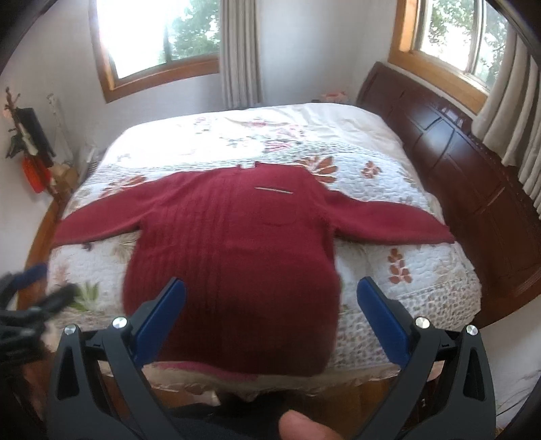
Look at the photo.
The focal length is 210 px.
From the camera, the spot at x=355, y=127 is more distant than the spot at x=343, y=259 by 58.4 cm.
From the camera, the spot at x=280, y=212 is more distant than the spot at x=223, y=344 by 11.5 cm.
From the camera, the spot at x=188, y=78 is more distant than the spot at x=183, y=139 by 41.5 cm.
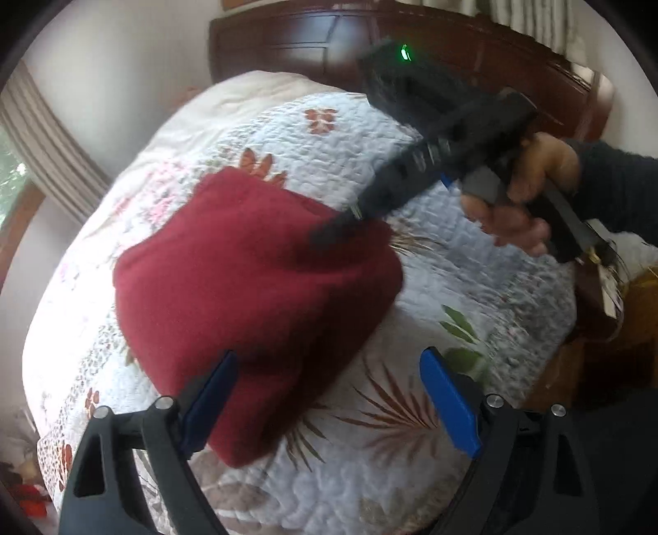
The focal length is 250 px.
From the camera, the spot at x=206, y=97 is more distant than the spot at x=495, y=177 by 60.5 cm.
From the camera, the spot at x=436, y=296 is more distant than the spot at x=510, y=175 by 17.4 cm.
From the camera, the spot at x=128, y=189 is more distant than the spot at x=403, y=136 by 31.7 cm.
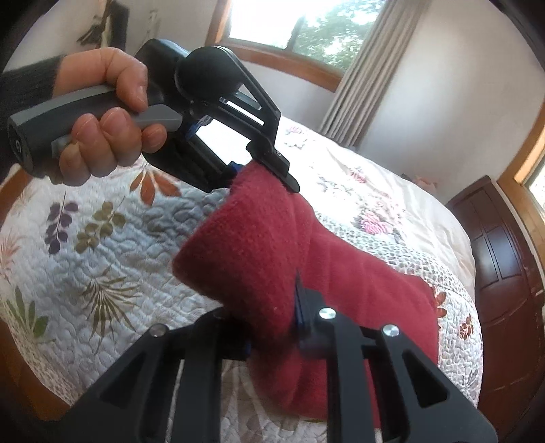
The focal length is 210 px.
From the camera, the spot at x=415, y=141 is more distant than the spot at x=417, y=88 by 31.4 cm.
From the camera, the spot at x=398, y=101 is more distant than the spot at x=172, y=305 by 100.3 cm.
From the camera, the spot at x=384, y=155 is more distant than the spot at x=329, y=62 by 30.1 cm.
